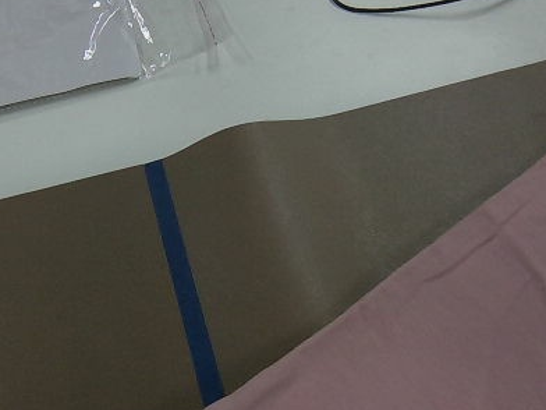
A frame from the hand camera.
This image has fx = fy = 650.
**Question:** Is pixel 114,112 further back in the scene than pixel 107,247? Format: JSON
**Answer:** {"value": true}

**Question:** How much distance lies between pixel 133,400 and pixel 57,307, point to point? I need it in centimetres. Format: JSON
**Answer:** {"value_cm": 6.0}

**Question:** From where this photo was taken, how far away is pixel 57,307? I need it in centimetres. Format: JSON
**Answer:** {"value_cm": 30.0}

